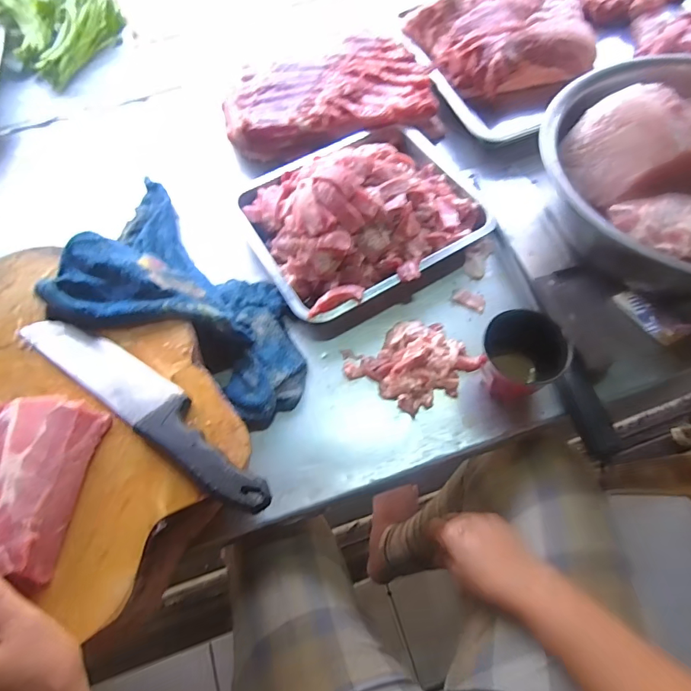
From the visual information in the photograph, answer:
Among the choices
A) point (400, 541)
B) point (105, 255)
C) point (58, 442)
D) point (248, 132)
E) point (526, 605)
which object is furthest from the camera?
point (400, 541)

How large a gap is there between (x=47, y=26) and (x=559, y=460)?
3.705ft

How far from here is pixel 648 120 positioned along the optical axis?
514 millimetres

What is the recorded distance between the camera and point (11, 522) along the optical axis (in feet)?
1.099

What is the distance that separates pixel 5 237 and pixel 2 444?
44.5 cm

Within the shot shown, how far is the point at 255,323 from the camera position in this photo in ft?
1.775

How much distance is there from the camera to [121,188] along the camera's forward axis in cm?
73.4

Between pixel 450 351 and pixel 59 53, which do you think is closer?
pixel 450 351

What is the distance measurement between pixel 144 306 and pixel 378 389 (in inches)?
10.75

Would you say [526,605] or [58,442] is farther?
[526,605]

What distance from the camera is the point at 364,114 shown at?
0.661 m

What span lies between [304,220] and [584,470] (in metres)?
0.428

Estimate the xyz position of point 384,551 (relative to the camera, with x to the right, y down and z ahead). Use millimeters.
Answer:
(68, 358, 791)

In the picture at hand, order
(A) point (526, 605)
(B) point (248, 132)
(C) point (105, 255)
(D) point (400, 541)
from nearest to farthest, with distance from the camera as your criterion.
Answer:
1. (A) point (526, 605)
2. (C) point (105, 255)
3. (B) point (248, 132)
4. (D) point (400, 541)

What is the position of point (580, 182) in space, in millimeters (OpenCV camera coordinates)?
(297, -206, 557)

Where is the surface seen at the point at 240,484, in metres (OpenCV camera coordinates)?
(-0.085, 0.112, 0.363)

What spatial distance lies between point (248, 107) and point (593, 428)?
64.4 centimetres

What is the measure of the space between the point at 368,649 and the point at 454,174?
688 mm

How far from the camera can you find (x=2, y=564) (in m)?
0.323

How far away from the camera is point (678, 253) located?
0.474 meters

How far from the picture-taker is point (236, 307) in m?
0.547

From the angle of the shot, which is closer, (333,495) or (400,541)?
(333,495)

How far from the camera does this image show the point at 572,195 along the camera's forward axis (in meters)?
0.497
